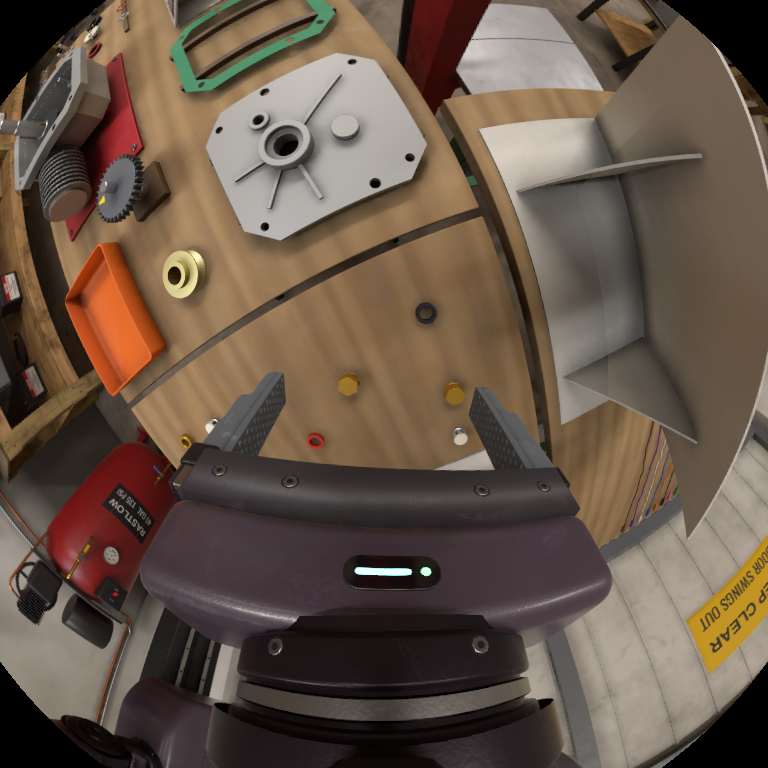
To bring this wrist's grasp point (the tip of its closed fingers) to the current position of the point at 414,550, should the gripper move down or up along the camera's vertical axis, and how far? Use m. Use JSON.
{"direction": "down", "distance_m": 0.028}

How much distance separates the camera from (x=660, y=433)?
41.4 cm

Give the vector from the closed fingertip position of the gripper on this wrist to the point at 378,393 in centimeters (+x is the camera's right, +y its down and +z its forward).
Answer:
(-0.4, 0.6, 19.2)

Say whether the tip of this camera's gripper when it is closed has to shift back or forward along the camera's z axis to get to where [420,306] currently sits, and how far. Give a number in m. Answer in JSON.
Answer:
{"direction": "forward", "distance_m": 0.137}

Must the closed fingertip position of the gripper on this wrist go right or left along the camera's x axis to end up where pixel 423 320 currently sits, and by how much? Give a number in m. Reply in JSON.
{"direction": "right", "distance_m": 0.046}

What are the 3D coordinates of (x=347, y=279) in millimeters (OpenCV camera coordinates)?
(-40, -113, 294)

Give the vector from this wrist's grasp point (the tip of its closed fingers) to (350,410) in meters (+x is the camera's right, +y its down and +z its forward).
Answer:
(-0.041, 0.028, 0.202)

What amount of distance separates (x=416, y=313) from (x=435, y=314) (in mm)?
21

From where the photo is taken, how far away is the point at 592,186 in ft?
0.754

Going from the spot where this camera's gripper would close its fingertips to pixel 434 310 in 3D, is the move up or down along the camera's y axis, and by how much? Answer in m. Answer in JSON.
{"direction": "up", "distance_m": 0.087}

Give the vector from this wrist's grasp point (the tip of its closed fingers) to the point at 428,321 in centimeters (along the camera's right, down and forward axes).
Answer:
(5.2, -7.5, 14.4)

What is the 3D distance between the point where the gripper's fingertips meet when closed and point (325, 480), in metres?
0.097

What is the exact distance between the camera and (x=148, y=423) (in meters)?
0.376

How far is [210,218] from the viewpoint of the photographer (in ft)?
0.826

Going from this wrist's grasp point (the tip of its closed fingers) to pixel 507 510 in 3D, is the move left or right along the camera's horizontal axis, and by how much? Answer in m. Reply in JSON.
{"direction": "right", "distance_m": 0.034}

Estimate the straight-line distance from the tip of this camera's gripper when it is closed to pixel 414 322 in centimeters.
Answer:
17.5

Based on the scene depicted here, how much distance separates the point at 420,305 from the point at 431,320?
21 mm

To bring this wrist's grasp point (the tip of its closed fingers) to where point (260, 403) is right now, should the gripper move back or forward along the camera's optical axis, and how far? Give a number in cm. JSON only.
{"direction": "back", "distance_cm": 4.0}

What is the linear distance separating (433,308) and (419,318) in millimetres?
19

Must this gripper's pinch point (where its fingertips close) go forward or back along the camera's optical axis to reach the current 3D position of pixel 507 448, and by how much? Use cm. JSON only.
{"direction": "back", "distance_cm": 4.9}
